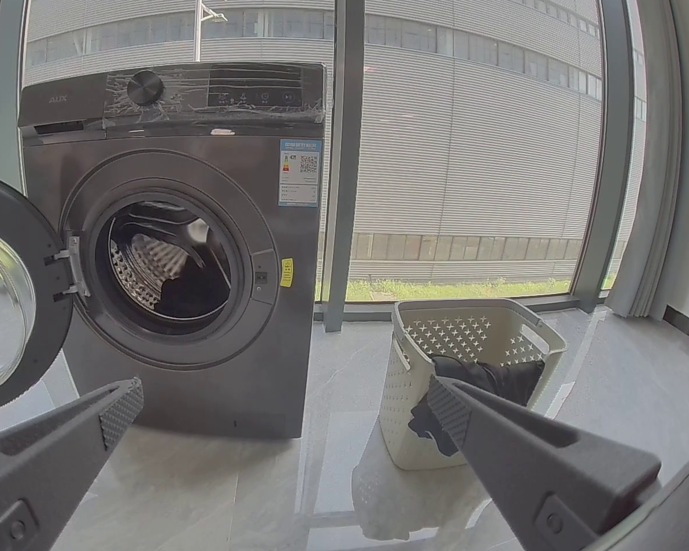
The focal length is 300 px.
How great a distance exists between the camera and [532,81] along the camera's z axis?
1.11 meters

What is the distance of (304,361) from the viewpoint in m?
0.62

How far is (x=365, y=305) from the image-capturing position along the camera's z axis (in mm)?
1338

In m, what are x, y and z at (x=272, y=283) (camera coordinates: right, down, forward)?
(-0.129, 0.017, 0.538)

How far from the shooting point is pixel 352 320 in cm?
132.0

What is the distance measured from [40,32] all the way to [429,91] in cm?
170.4

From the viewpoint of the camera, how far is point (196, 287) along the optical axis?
0.60 m

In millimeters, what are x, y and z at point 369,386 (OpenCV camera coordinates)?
(86, 359, 973)

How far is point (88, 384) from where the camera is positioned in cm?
56.3

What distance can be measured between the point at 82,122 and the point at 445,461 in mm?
1047

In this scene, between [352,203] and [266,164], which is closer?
[266,164]

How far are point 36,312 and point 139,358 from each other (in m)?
0.24

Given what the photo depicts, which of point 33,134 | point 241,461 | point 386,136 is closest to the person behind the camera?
point 33,134

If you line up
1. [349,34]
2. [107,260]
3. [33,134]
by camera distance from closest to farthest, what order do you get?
[33,134]
[107,260]
[349,34]

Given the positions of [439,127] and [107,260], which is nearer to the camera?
[107,260]

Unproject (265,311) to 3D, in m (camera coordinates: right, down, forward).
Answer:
(-0.148, 0.071, 0.559)

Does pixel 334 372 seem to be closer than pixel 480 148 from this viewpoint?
Yes

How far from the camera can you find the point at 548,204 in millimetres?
1382

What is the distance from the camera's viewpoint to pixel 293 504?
0.58 m

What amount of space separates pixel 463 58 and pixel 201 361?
138.2 cm

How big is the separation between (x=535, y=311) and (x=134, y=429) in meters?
1.81

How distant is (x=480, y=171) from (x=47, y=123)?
4.743ft

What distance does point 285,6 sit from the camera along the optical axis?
0.81m
